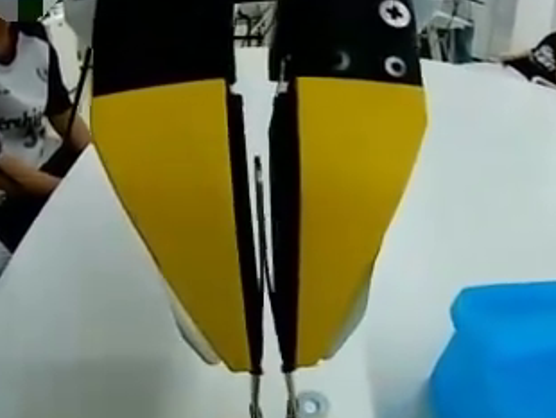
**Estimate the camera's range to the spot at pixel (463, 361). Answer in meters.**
0.116 m

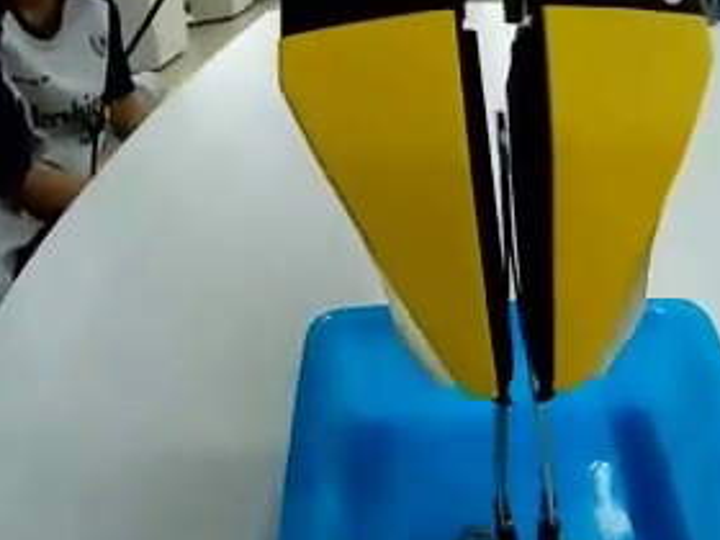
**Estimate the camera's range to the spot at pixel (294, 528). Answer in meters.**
0.114 m

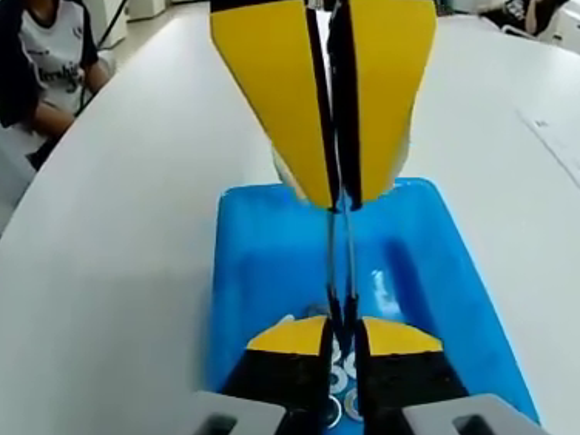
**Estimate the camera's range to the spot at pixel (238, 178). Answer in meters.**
0.262 m

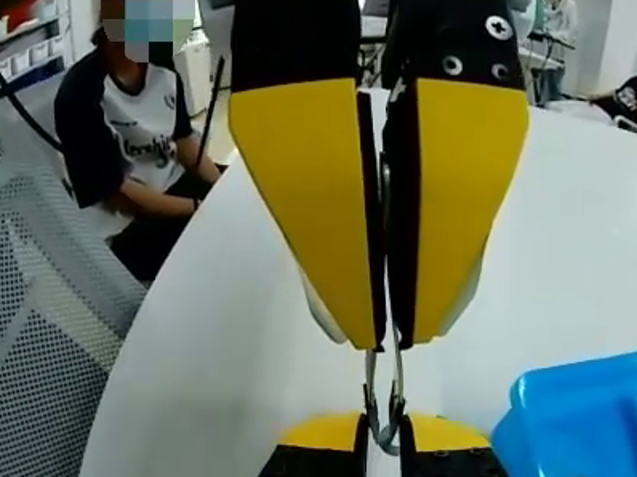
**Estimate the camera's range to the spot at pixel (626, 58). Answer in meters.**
2.172 m

